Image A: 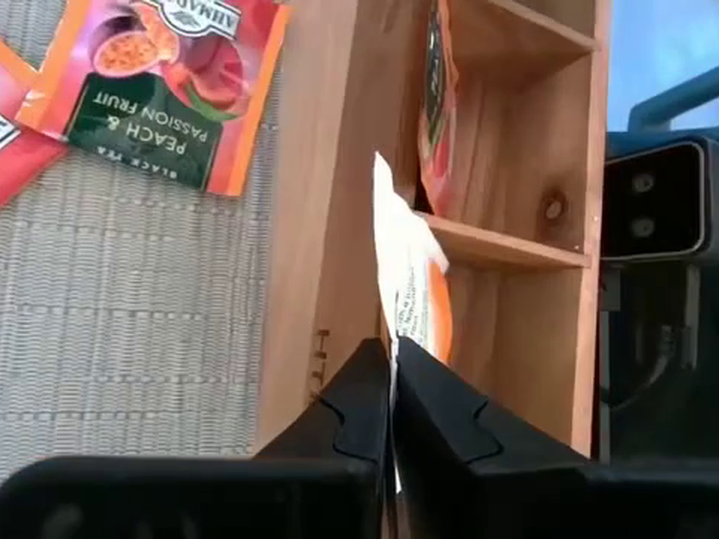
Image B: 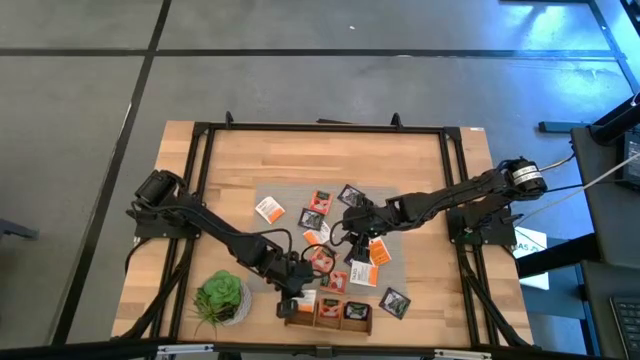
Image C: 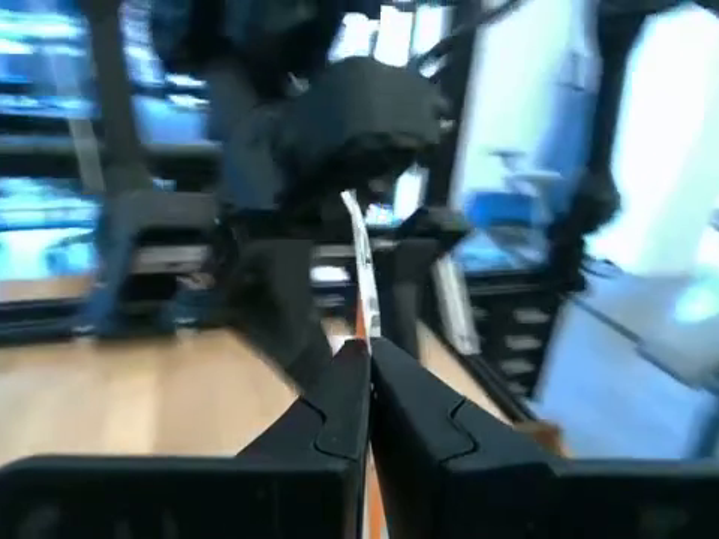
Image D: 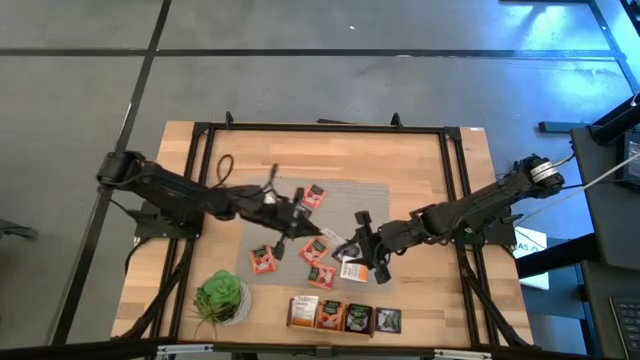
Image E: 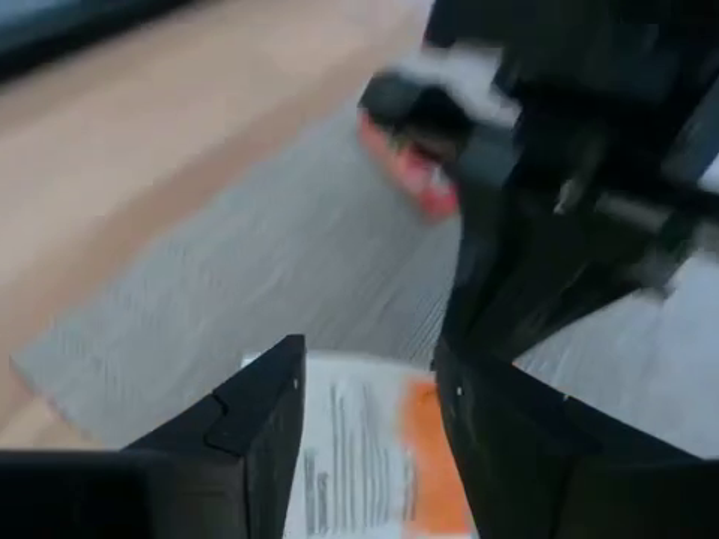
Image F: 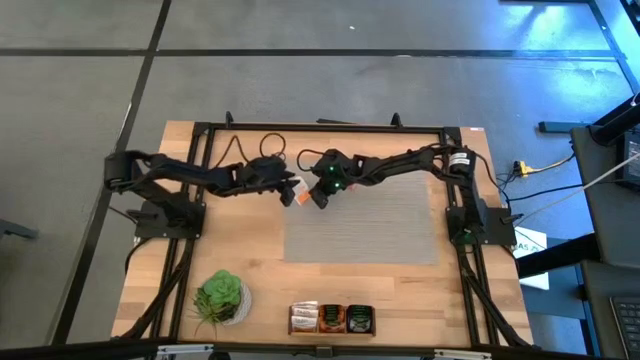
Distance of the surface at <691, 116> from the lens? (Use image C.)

259.9 centimeters

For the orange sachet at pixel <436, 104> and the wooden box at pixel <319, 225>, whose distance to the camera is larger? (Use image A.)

The wooden box

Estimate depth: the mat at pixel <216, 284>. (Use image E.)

21.4 centimeters

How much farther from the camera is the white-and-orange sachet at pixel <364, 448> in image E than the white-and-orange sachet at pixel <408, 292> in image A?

8.5 centimeters

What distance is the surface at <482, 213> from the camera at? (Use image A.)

19.7 centimeters

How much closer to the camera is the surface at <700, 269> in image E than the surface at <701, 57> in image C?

219.6 centimeters

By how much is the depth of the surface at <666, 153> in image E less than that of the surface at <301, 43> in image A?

3.0 centimeters

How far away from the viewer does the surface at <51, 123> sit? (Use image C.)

75.0 centimeters

